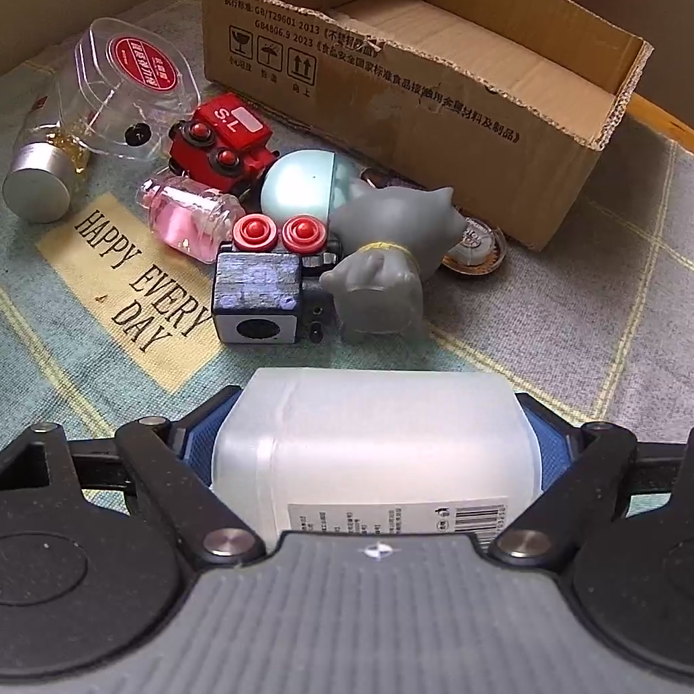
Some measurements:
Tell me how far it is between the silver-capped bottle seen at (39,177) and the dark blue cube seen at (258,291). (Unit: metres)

approx. 0.132 metres

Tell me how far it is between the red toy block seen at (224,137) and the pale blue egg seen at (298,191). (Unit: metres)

approx. 0.048 metres

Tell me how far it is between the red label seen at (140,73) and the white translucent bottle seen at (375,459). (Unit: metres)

approx. 0.228 metres

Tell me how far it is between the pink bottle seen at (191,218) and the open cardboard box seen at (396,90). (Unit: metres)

approx. 0.117 metres

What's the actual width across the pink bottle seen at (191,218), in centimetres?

approx. 3.2 centimetres

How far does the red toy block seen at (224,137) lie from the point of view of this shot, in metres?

approx. 0.234 metres

